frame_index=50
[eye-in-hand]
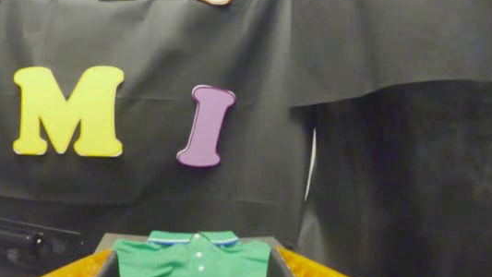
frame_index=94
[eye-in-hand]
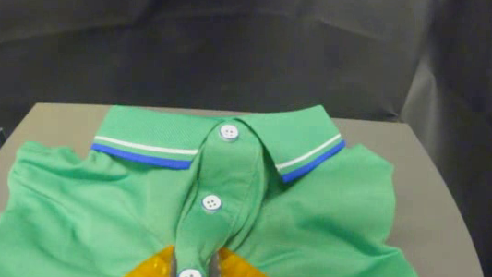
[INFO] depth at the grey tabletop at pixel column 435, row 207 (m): 0.193
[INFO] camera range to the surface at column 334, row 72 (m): 0.597
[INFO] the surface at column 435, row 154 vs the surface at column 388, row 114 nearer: surface at column 435, row 154
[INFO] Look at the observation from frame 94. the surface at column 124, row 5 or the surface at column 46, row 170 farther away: surface at column 124, row 5
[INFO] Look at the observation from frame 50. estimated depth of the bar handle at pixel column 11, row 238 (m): 0.466
